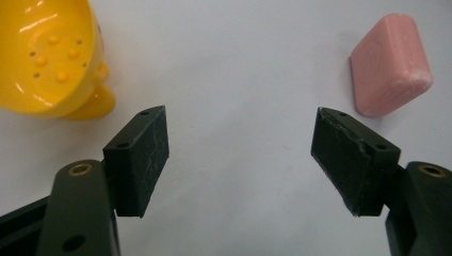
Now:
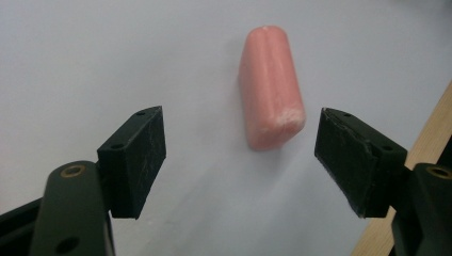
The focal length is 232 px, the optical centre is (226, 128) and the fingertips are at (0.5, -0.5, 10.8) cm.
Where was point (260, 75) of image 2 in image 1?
[395, 44]
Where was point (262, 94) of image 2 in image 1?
[397, 56]
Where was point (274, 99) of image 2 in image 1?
[408, 62]
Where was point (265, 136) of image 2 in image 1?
[393, 90]
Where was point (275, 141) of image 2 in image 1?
[396, 100]
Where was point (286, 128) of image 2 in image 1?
[417, 84]
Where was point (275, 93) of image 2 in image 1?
[409, 57]
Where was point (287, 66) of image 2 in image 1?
[417, 43]
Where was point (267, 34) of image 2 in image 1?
[400, 19]
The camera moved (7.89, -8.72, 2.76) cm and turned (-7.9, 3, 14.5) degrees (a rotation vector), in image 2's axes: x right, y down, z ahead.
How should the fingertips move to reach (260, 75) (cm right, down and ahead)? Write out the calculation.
In image 1: (395, 44)
Lens distortion: small
Corrected for the turn = (395, 44) rotated by (7.9, -3, -14.5) degrees = (358, -31)
Shift in y = -31 - 75 = -106 px
Pixels from centre = -31 - 128 = -159 px
Depth = (focal length · move down - pixels from centre · move ahead) / shift = (232 · (-8.72) - (-159) · 2.76) / (-106) = (-2023.04 - (-438.84)) / (-106) = -1584.2 / (-106) = 14.9 cm
Right of the camera = (x - centre x) · depth / focal length = (260 - 226) · 14.9 / 232 = 2.2 cm
Down from the camera = (y - centre y) · depth / focal length = (75 - 128) · 14.9 / 232 = -3.4 cm
Offset = (right, down, depth) - fingertips = (2.2, -3.4, 14.9) - (0.5, -0.5, 10.8) = (1.7, -2.9, 4.1) cm
Between the fingers? no
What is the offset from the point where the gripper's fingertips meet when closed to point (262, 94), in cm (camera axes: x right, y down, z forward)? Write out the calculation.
In image 1: (397, 56)
Lens distortion: small
Corrected for the turn = (397, 56) rotated by (7.9, -3, -14.5) degrees = (362, -19)
Shift in y = -19 - 94 = -113 px
Pixels from centre = -19 - 128 = -147 px
Depth = (focal length · move down - pixels from centre · move ahead) / shift = (232 · (-8.72) - (-147) · 2.76) / (-113) = (-2023.04 - (-405.72)) / (-113) = -1617.32 / (-113) = 14.3 cm
Right of the camera = (x - centre x) · depth / focal length = (262 - 226) · 14.3 / 232 = 2.2 cm
Down from the camera = (y - centre y) · depth / focal length = (94 - 128) · 14.3 / 232 = -2.1 cm
Offset = (right, down, depth) - fingertips = (2.2, -2.1, 14.3) - (0.5, -0.5, 10.8) = (1.7, -1.6, 3.5) cm
Between the fingers? no
